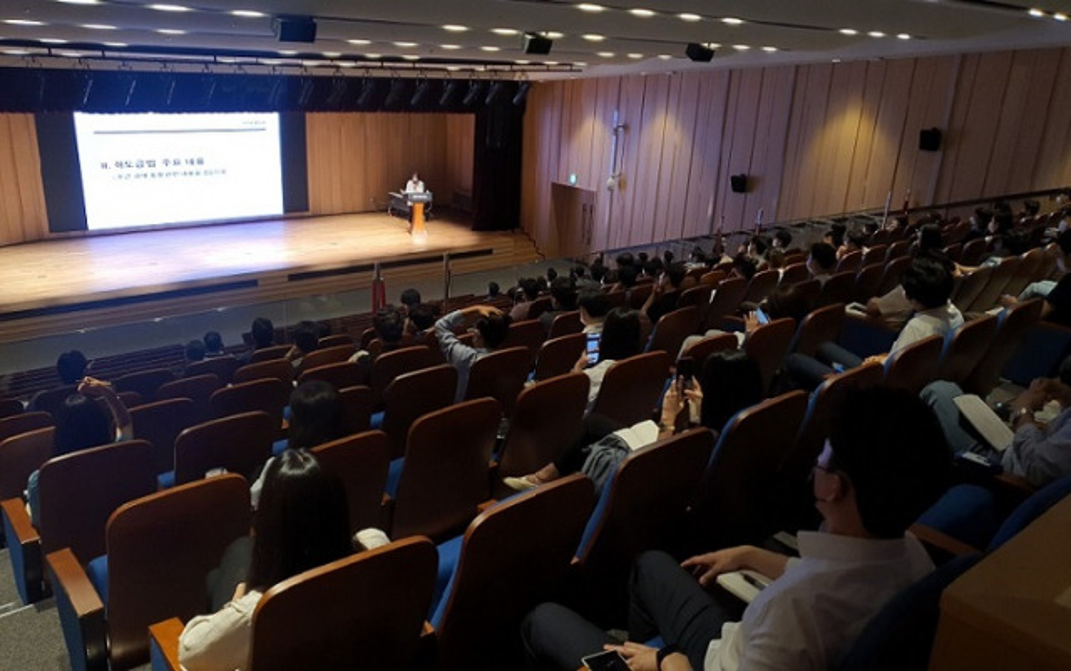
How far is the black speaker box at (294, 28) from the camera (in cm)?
657.8
